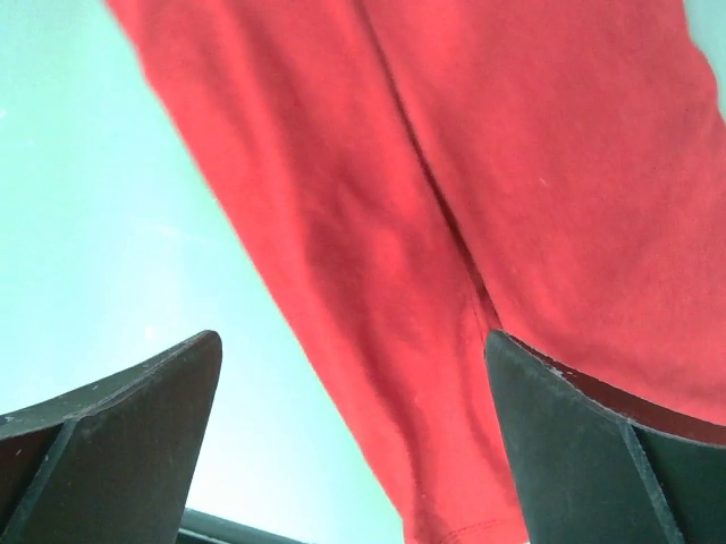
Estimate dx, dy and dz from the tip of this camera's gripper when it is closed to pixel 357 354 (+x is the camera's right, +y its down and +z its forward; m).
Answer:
(0.001, 0.023, 0.098)

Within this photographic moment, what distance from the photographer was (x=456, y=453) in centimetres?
25.3

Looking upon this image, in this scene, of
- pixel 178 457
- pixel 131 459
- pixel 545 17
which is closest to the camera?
pixel 131 459

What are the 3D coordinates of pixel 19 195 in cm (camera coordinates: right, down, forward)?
(-19.7, -4.6, 25.2)

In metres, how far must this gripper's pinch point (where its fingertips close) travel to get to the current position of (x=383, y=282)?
0.089

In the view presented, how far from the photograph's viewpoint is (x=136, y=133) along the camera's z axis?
9.22 inches

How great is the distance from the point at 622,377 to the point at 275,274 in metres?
0.193

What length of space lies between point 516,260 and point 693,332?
3.86 inches

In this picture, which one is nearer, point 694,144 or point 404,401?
point 694,144

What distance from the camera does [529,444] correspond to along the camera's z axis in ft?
0.366

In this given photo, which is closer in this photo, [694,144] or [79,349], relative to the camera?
[694,144]

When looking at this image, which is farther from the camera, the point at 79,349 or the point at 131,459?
the point at 79,349

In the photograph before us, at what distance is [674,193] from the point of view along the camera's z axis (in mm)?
207

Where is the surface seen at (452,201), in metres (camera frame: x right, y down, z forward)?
(0.044, -0.037, 0.218)

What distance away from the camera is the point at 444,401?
0.812 feet

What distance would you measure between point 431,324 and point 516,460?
12.1cm

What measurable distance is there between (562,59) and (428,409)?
0.188 m

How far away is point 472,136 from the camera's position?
0.690 feet

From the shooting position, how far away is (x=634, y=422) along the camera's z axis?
0.074 metres

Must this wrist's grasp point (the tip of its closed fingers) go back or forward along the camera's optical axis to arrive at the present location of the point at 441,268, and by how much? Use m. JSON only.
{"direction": "forward", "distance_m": 0.082}

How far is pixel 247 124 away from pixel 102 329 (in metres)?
0.154

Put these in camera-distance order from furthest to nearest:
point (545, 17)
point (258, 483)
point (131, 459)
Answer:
point (258, 483)
point (545, 17)
point (131, 459)

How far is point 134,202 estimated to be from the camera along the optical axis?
244mm

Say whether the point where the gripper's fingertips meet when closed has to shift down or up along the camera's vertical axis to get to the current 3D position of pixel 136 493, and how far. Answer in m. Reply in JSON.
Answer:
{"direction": "down", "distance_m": 0.025}

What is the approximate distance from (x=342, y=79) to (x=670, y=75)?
5.82 inches

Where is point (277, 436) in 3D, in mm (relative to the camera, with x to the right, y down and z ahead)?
(-52, 99, 271)

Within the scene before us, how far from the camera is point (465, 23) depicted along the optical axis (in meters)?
0.199
